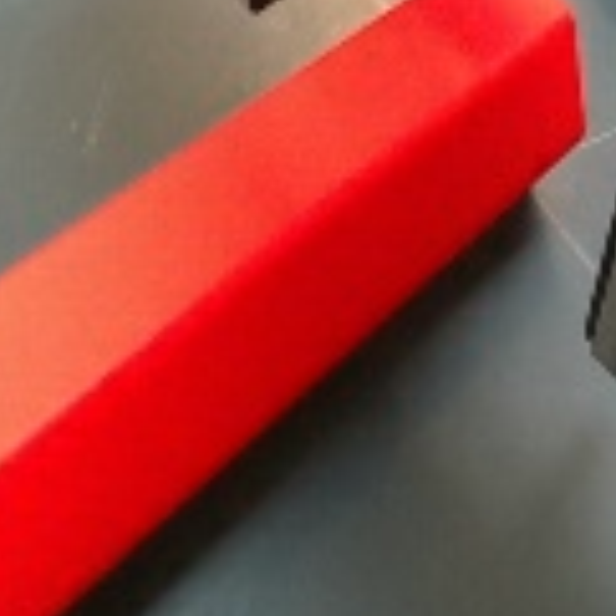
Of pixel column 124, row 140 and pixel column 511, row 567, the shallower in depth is pixel column 511, row 567.
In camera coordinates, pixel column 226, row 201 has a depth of 12.8 cm.
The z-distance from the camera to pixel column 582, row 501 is 14.5 cm.
